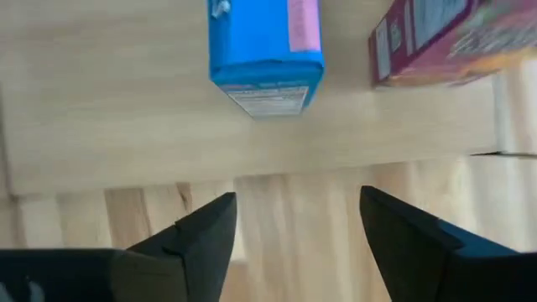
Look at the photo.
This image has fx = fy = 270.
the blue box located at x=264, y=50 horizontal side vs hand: left
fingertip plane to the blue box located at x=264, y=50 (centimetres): 0.9
